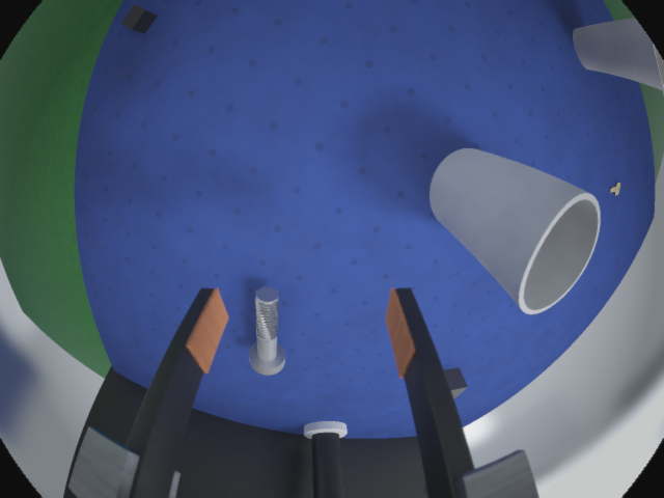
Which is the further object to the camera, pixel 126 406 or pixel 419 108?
pixel 126 406

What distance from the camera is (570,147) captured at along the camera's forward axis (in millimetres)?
143

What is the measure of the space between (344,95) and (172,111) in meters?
0.12

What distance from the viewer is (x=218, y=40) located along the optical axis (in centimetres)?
10.1

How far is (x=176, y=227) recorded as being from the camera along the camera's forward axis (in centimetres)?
16.7

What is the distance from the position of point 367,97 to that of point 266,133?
71mm

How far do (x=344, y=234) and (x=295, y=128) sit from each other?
8.6cm

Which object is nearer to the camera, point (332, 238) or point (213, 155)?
point (213, 155)

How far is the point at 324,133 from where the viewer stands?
0.466 ft

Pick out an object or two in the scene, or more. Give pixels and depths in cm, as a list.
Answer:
- cube (455,381): 29.0 cm
- bolt (267,334): 19.3 cm
- mug (517,223): 8.2 cm

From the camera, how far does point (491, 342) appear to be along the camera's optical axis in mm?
288

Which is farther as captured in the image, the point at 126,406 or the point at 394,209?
the point at 126,406

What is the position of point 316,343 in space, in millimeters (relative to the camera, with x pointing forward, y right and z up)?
(245, -16, -104)

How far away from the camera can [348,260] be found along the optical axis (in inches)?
7.59

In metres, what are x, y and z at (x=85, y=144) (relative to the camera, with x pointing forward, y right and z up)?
(0.115, -0.223, 0.094)

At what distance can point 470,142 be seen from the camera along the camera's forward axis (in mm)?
147

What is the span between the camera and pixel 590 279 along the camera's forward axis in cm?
25.8

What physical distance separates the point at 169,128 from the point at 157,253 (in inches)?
4.43
